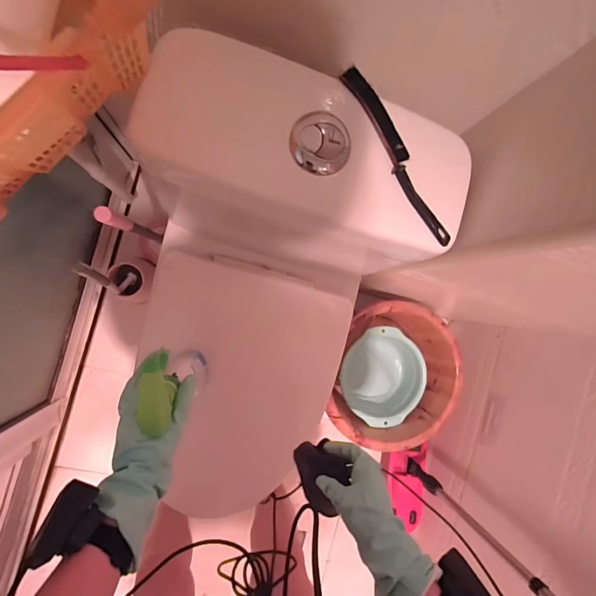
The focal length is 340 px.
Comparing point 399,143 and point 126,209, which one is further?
point 126,209

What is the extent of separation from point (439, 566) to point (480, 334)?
830 mm

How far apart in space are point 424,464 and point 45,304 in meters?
1.161

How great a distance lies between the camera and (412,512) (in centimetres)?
110.8

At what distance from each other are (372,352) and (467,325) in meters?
0.349

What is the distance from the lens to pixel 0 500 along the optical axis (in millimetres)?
951

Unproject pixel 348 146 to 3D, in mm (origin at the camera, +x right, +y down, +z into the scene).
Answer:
(57, -171, 383)

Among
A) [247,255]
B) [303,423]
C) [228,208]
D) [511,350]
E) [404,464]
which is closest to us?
[228,208]

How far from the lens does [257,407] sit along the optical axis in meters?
0.760

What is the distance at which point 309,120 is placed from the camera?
1.207 feet

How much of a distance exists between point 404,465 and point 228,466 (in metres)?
0.647

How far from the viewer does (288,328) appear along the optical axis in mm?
728

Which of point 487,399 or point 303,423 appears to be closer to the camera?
point 303,423

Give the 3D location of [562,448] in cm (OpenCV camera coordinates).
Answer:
(57.1, 32.5, 73.5)

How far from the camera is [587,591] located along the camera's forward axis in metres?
0.629

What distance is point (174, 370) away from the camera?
0.476 metres

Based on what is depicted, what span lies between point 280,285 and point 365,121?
1.248 ft

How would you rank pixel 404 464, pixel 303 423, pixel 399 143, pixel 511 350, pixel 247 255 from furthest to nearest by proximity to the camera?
pixel 404 464
pixel 511 350
pixel 303 423
pixel 247 255
pixel 399 143

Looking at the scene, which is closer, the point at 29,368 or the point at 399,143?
the point at 399,143

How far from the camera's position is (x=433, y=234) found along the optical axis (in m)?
0.398

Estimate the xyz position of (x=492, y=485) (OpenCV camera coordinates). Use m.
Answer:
(0.508, 0.490, 0.888)

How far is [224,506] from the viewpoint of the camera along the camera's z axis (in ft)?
2.399

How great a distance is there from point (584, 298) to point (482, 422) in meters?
0.439
